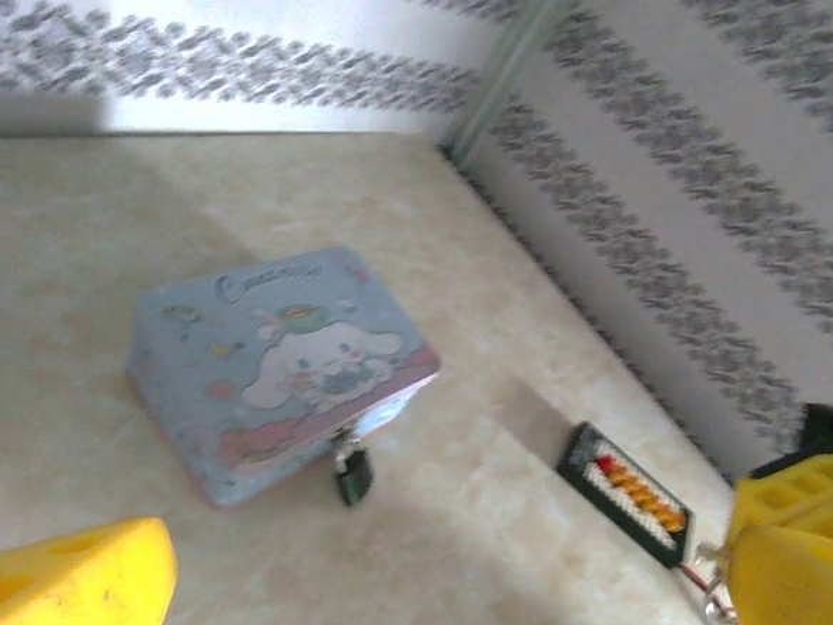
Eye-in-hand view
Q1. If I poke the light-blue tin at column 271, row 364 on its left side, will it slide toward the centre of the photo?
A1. Yes

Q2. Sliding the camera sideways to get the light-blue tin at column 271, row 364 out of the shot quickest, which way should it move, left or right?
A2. Right

